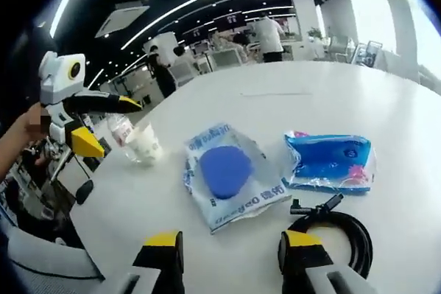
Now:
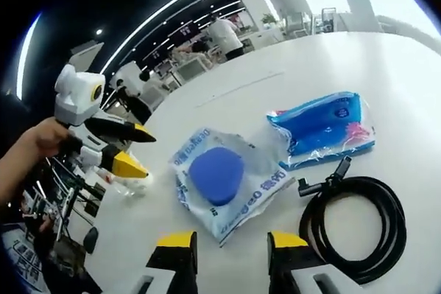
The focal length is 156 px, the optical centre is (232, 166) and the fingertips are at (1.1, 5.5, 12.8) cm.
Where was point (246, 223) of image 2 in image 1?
[239, 221]
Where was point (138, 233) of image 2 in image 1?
[135, 201]
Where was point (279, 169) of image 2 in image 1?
[280, 185]
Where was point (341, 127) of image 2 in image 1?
[345, 165]
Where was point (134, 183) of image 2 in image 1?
[145, 152]
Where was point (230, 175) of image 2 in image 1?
[236, 175]
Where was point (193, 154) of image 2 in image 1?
[208, 144]
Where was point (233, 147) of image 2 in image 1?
[247, 151]
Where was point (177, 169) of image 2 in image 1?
[189, 153]
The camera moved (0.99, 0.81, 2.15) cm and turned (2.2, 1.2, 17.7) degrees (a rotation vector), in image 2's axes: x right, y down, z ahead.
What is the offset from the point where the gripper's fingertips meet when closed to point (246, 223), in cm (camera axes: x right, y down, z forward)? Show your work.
Match in image 1: (239, 221)
Lens distortion: small
Corrected for the turn = (239, 221) rotated by (-2.2, -1.2, -17.7) degrees = (253, 223)
Parallax in x = 253 - 246 = 7 px, too small to triangulate
Depth by eye ≈ 16.2 cm
Right of the camera ≈ 1.5 cm
Down from the camera ≈ 6.3 cm
Offset = (right, down, depth) - fingertips = (1.5, 6.3, 16.2) - (1.1, 5.5, 12.8) = (0.4, 0.8, 3.4) cm
If I closed now, would that point be between the fingertips? no
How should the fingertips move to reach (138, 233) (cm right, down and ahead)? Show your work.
Match in image 1: (135, 201)
Lens distortion: too large to triangulate
Depth by eye ≈ 23.5 cm
Right of the camera ≈ -17.8 cm
Down from the camera ≈ 12.8 cm
Offset = (right, down, depth) - fingertips = (-17.8, 12.8, 23.5) - (1.1, 5.5, 12.8) = (-18.9, 7.3, 10.7) cm
If I closed now, would that point be between the fingertips? no
